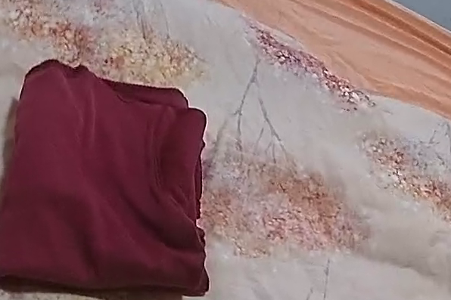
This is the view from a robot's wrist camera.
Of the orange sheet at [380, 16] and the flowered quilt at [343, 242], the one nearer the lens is the flowered quilt.
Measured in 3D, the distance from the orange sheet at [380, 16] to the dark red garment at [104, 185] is 119.6 cm.
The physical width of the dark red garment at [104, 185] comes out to 20.2 cm.
